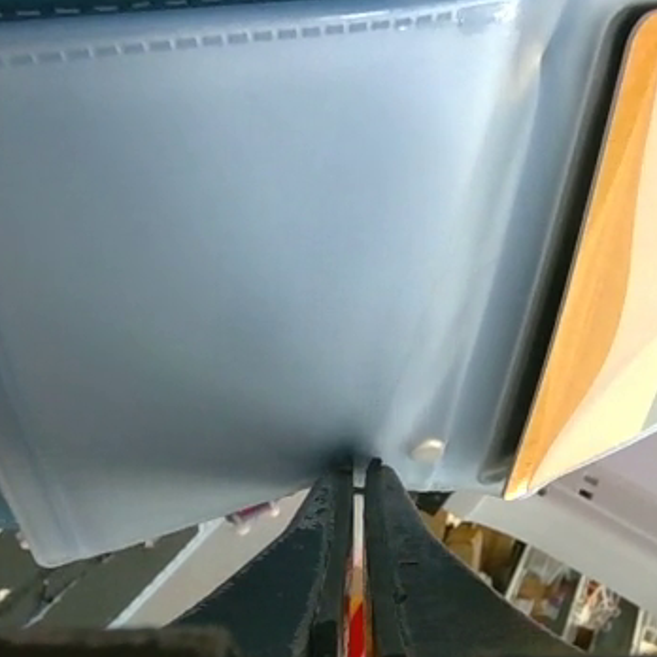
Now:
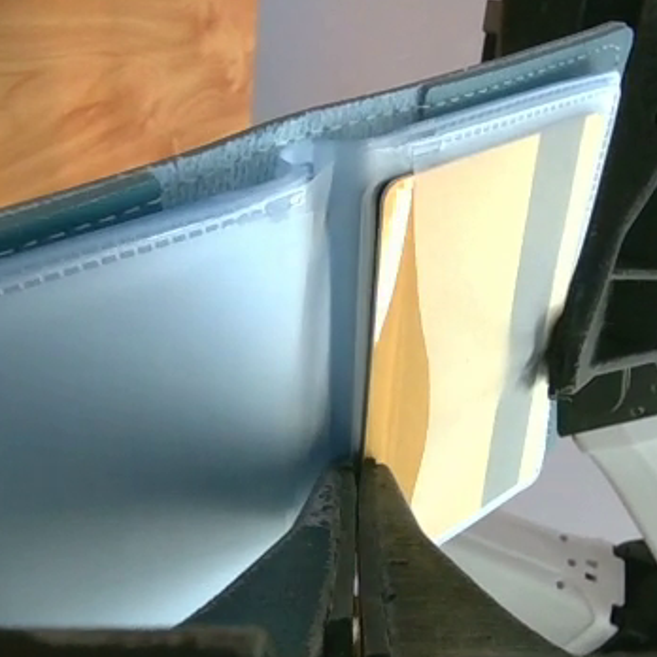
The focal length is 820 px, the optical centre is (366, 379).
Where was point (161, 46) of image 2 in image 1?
out of view
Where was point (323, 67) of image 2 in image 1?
hidden
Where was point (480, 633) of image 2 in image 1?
on the gripper
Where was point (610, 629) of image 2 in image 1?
out of view
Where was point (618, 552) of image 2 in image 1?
out of view
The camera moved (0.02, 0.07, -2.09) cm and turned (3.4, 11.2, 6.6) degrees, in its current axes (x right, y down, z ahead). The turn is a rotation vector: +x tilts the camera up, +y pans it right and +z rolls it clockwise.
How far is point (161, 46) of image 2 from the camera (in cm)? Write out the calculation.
In image 1: out of view, so can't triangulate
Depth by eye ~ 49.2 cm
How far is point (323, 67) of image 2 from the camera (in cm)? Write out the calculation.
In image 1: hidden, so can't triangulate
Depth by eye ~ 68.5 cm
